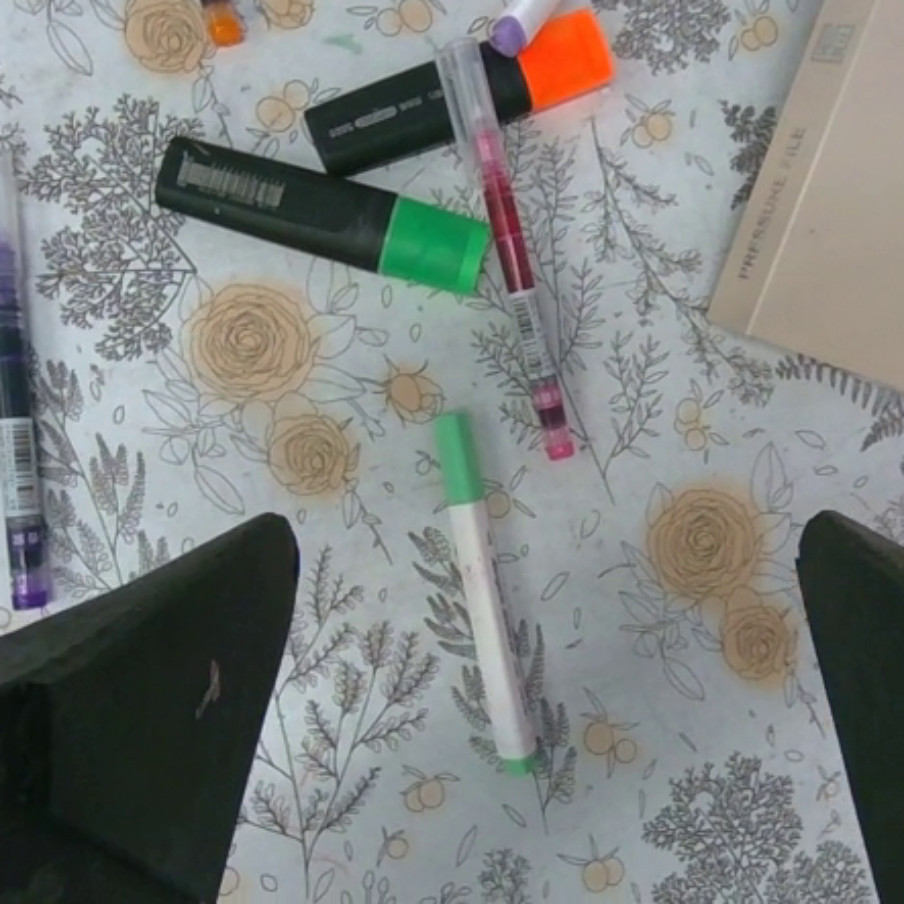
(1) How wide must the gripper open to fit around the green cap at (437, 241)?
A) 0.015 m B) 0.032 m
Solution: B
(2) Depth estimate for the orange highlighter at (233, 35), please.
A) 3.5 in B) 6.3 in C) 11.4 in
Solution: C
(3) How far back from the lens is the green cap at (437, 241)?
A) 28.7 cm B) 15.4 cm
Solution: A
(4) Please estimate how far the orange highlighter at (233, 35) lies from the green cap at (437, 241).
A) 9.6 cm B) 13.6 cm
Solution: A
